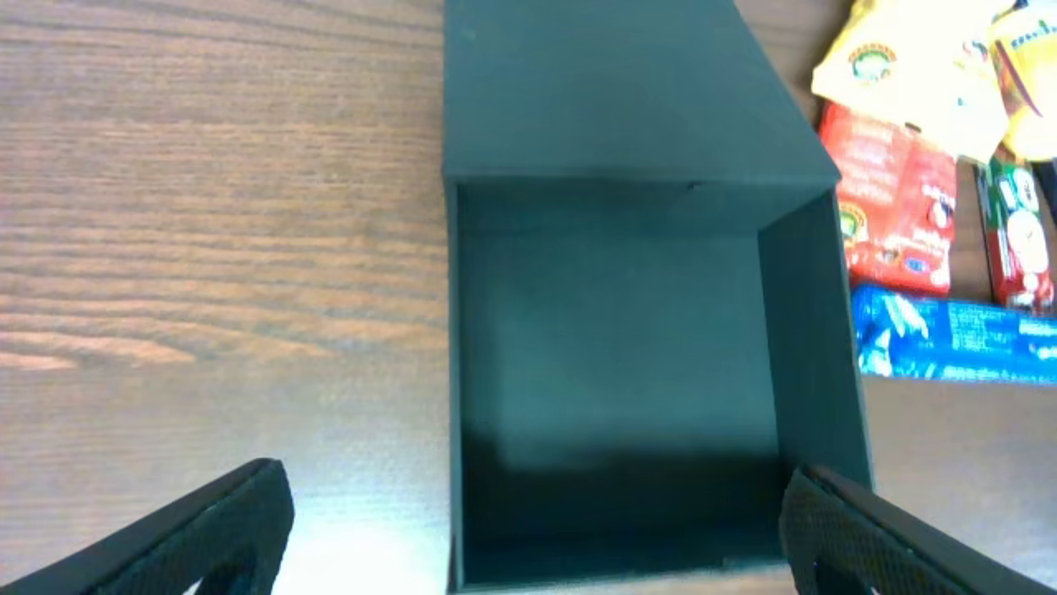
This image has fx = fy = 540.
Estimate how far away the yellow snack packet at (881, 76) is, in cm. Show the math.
Real size ≈ 10.5 cm
Endpoints: (815, 74), (996, 81)
Size in pixels = √((996 − 815)² + (81 − 74)²) = 181 px
Depth = focal length × real size ÷ size in pixels = 540 × 10.5 ÷ 181 = 31.3 cm
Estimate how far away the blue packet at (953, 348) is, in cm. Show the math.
Real size ≈ 4.8 cm
Endpoints: (951, 379), (957, 301)
Size in pixels = √((957 − 951)² + (379 − 301)²) = 78 px
Depth = focal length × real size ÷ size in pixels = 540 × 4.8 ÷ 78 = 33.2 cm
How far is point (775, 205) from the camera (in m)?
0.294
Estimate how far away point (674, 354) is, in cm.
32.4
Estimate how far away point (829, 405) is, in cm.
27.4
